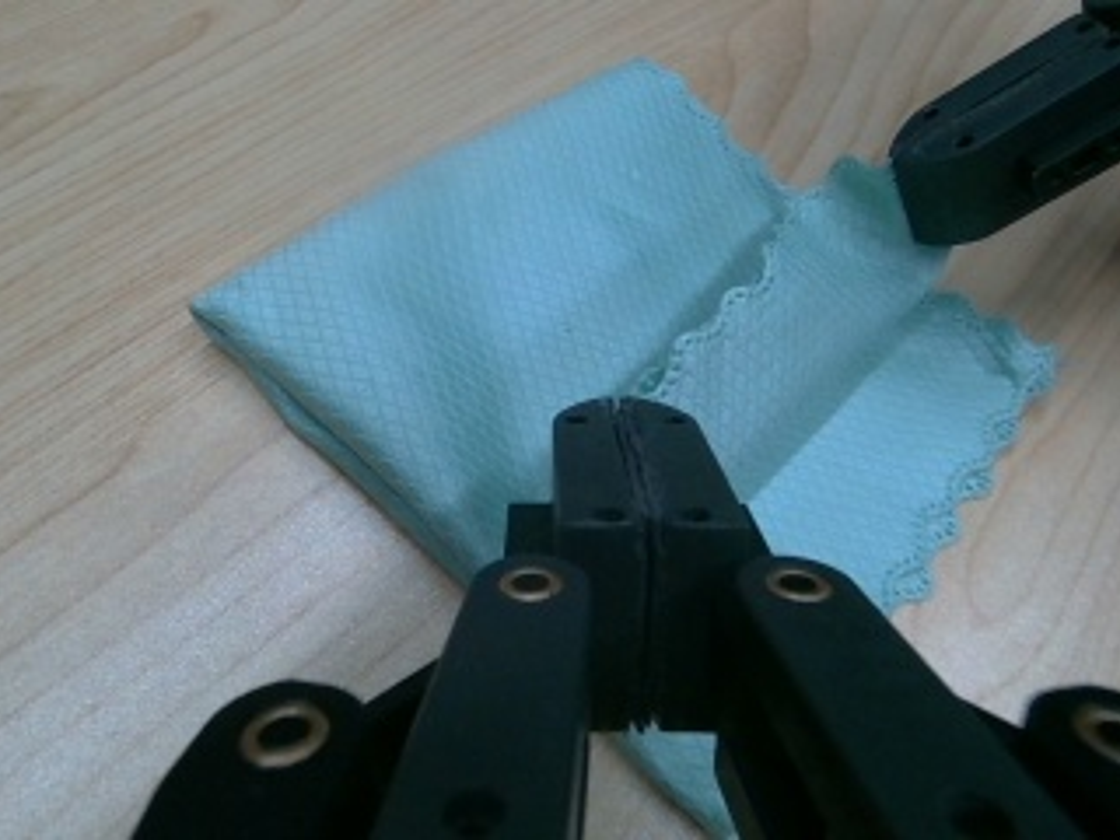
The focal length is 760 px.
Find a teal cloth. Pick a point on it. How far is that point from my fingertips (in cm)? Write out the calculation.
Where the fingertips would meet: at (607, 471), depth ≈ 11.4 cm
Teal cloth: at (589, 260), depth ≈ 16.0 cm
Forward = object depth - fingertip depth = 16.0 - 11.4 = 4.6 cm
Right of the fingertips ≈ 0.0 cm
Down from the fingertips ≈ -4.1 cm
Straight-line distance = sqrt(forward^2 + right^2 + down^2) = sqrt(4.6^2 + 0.0^2 + (-4.1)^2) = 6.2 cm
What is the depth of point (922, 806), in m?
0.045
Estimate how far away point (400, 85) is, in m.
0.189
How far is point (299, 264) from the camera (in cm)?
13.2
